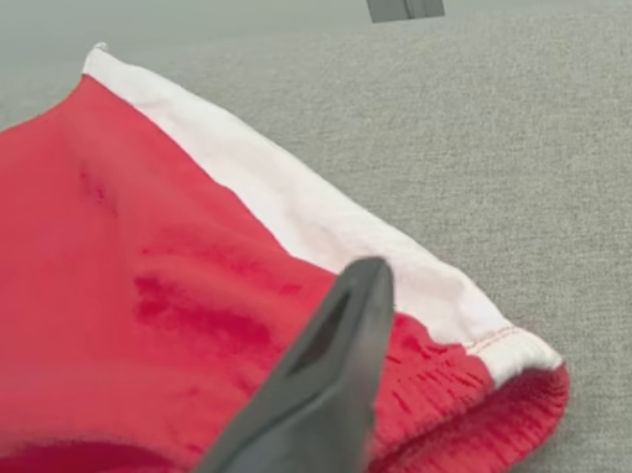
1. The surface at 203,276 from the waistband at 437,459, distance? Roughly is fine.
Close to 0.10 m.
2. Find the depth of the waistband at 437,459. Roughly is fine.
About 0.16 m from the camera.
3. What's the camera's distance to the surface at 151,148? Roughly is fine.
0.30 m from the camera.
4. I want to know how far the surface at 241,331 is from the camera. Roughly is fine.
Roughly 0.22 m.
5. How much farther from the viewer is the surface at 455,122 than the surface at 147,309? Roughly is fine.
Looks like 0.05 m.
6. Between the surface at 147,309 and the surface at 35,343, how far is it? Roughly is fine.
Around 0.04 m.
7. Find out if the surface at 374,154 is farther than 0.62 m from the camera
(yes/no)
no
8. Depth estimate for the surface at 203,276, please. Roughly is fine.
Around 0.23 m.
